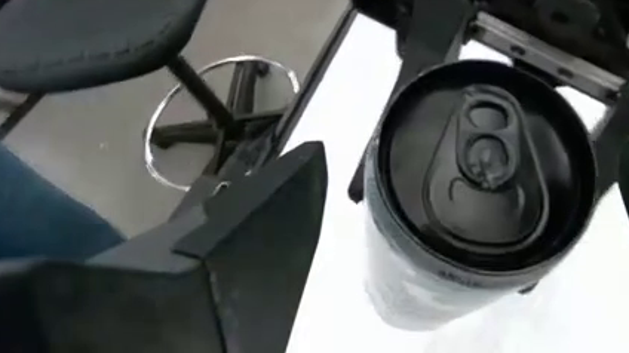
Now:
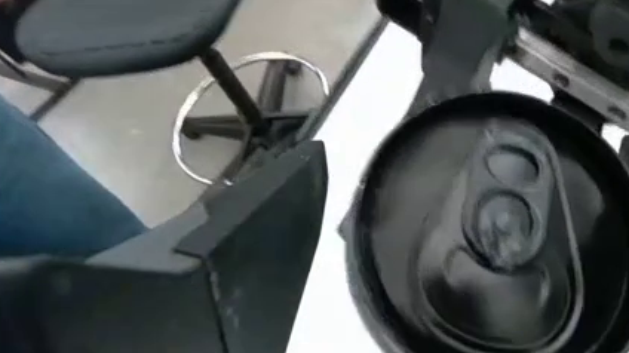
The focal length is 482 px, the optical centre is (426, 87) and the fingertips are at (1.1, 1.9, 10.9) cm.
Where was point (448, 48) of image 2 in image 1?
[422, 36]
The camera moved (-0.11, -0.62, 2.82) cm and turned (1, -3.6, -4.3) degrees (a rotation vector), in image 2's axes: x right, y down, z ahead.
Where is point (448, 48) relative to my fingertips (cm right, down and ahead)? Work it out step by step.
Same point in image 1: (422, 36)
Lens distortion: small
With the camera's turn undone = (422, 36) rotated by (-1, 3.6, 4.3) degrees = (456, 45)
Parallax in x = 456 − 448 = 8 px, too small to triangulate
Depth ≈ 15.0 cm
Right of the camera = (x − centre x) × depth / focal length = (448 − 426) × 15.0 / 482 = 0.7 cm
Down from the camera = (y − centre y) × depth / focal length = (48 − 87) × 15.0 / 482 = -1.2 cm
From the fingertips = (right, down, depth) − fingertips = (0.7, -1.2, 15.0) − (1.1, 1.9, 10.9) = (-0.4, -3.1, 4.1) cm
Is that point where the fingertips would close? no
